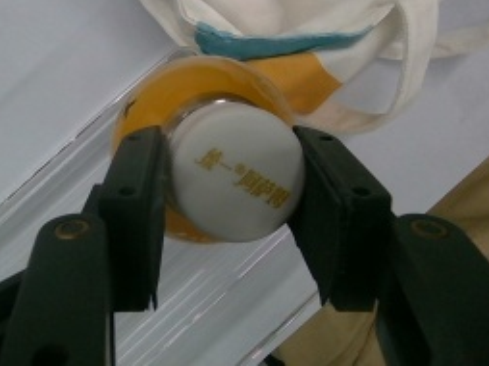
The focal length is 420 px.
the white cap width across (cm):
2.9
depth of the white cap (cm):
9.2
